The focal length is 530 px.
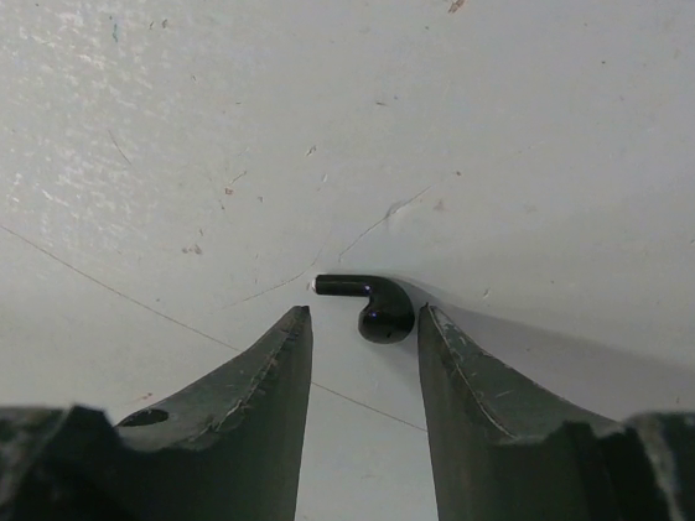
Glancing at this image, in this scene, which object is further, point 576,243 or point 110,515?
point 576,243

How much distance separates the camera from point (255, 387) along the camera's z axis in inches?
3.47

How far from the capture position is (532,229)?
13.1cm

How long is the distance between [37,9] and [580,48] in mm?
159

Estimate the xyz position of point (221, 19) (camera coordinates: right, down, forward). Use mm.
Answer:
(-34, -65, 144)

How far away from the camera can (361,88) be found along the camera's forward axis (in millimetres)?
136

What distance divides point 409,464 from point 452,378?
3.62 inches

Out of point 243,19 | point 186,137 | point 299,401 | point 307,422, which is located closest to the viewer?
point 299,401

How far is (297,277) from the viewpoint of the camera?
0.536ft

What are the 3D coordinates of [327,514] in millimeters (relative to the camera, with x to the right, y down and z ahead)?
(-7, 92, 194)

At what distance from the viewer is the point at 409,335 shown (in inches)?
6.10

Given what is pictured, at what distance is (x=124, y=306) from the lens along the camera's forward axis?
19.7 centimetres

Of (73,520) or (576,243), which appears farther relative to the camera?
(576,243)

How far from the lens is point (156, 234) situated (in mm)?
179

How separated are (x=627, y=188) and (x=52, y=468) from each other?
12.3cm

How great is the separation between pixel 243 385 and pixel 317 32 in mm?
92

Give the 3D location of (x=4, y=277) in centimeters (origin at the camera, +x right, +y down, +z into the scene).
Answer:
(-13.8, 0.7, 21.9)

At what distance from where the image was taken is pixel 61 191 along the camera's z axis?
0.621 feet

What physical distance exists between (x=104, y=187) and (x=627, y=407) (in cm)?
17.3

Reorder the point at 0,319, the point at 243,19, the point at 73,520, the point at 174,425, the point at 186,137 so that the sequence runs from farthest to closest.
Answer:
the point at 0,319 > the point at 186,137 > the point at 243,19 > the point at 174,425 > the point at 73,520

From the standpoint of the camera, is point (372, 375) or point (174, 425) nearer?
point (174, 425)

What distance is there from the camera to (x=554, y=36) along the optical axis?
11.5 centimetres

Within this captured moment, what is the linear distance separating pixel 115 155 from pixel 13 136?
4.6 centimetres
